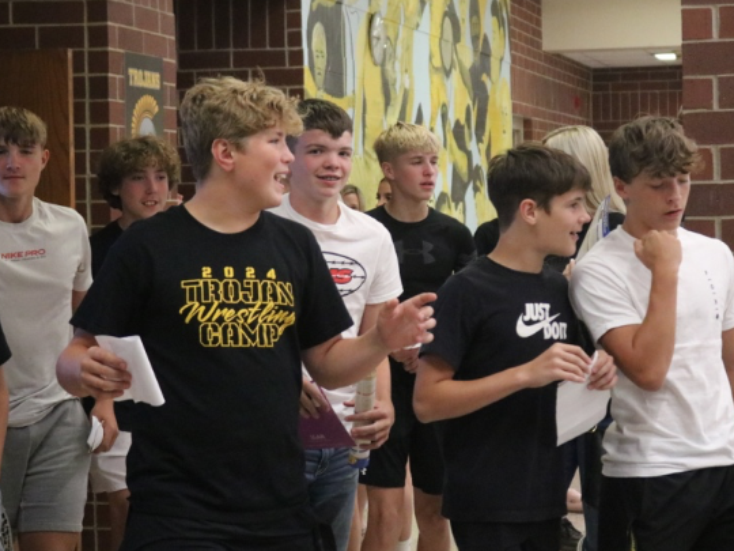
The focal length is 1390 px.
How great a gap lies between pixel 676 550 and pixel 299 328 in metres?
1.11

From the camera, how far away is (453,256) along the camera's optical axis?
5.02m

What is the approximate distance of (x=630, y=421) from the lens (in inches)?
132

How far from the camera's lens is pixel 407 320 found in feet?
8.99

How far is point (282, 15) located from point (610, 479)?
5.65 metres

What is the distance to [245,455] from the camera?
273 cm

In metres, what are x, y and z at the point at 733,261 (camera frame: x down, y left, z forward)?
(-0.03, -0.94, 3.53)

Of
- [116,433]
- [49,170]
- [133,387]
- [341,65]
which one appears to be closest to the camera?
[133,387]

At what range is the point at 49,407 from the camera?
438 cm

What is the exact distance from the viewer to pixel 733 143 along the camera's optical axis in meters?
4.72

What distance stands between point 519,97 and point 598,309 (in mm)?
11298

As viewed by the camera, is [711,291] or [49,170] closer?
[711,291]

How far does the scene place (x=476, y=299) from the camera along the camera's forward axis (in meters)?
3.29

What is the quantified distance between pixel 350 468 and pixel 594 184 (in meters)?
1.24

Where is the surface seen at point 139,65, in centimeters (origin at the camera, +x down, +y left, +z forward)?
(-96, 105, 640)

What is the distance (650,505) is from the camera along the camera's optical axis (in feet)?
10.8

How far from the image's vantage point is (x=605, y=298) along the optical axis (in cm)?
335

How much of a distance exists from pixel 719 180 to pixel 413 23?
653 cm

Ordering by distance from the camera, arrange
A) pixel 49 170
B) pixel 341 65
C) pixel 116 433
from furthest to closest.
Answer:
pixel 341 65 > pixel 49 170 > pixel 116 433

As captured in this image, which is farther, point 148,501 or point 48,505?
point 48,505

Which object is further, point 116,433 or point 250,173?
point 116,433

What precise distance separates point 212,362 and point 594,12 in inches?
518

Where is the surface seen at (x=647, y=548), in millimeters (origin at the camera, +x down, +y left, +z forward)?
(659, -677, 3347)
